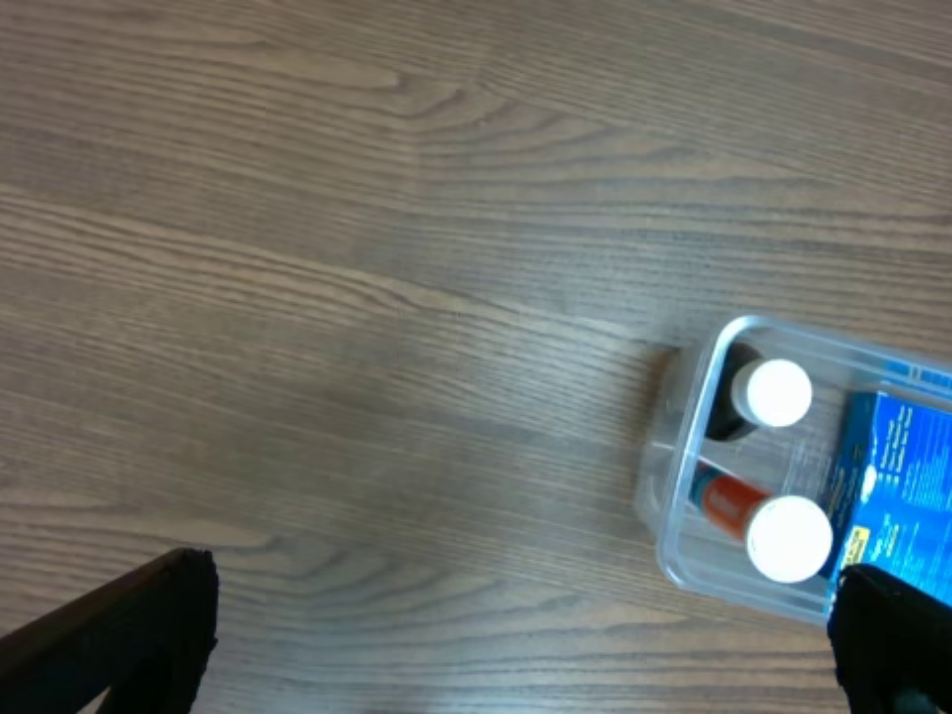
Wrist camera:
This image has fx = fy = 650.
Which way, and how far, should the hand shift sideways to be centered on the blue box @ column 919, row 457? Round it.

9 in right.

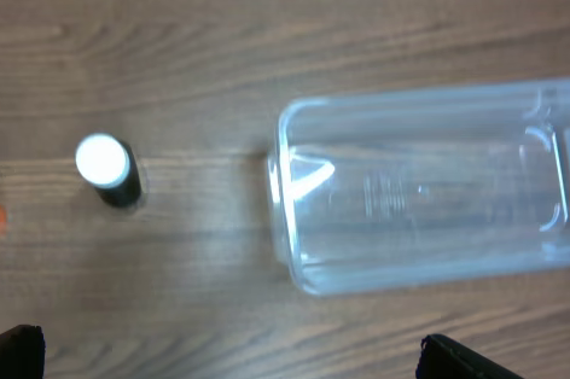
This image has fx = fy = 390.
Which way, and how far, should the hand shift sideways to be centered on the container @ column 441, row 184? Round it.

8 in right.

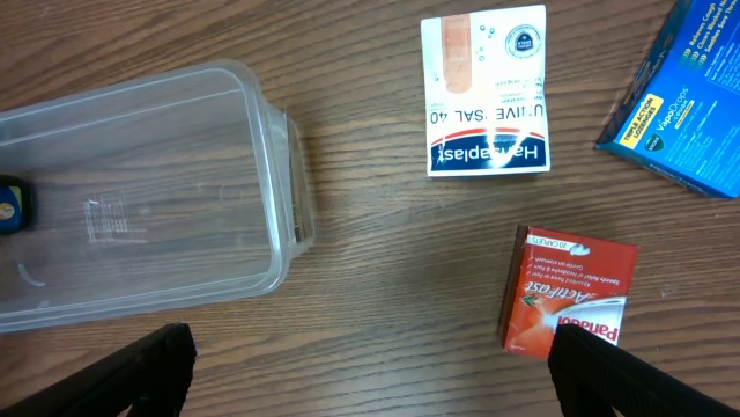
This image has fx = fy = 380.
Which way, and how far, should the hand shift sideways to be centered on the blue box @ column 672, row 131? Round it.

8 in right.

